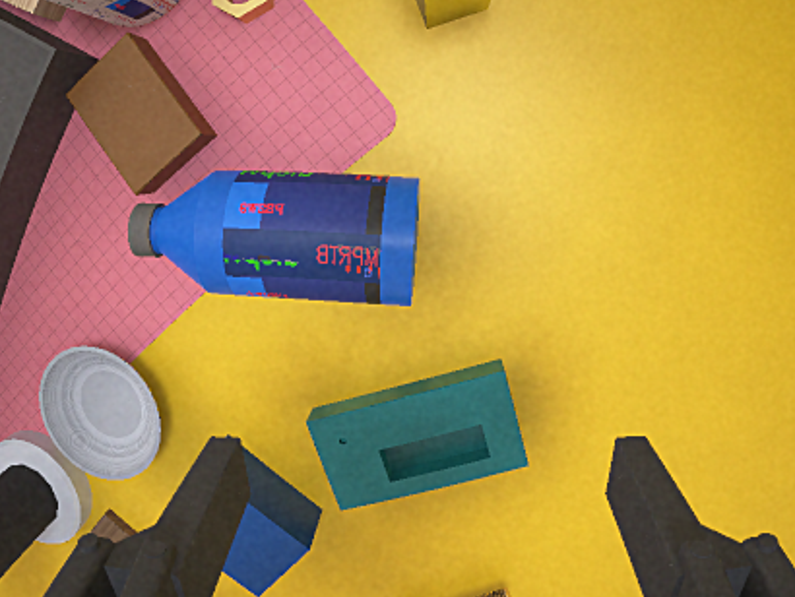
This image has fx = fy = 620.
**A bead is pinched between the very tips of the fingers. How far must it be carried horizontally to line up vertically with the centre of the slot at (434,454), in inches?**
3.7

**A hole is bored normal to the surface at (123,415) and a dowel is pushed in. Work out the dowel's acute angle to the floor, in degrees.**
90

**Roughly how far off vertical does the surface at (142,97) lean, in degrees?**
90

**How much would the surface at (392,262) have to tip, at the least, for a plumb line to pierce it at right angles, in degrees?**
11

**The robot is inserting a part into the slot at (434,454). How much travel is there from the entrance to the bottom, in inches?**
0.6

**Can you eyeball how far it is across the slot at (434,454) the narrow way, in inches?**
0.9

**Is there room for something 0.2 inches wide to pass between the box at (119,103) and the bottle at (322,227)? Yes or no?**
yes

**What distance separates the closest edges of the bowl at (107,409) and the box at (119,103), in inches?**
3.9

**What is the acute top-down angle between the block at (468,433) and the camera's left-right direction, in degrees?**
17

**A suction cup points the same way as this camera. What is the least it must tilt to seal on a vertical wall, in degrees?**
77

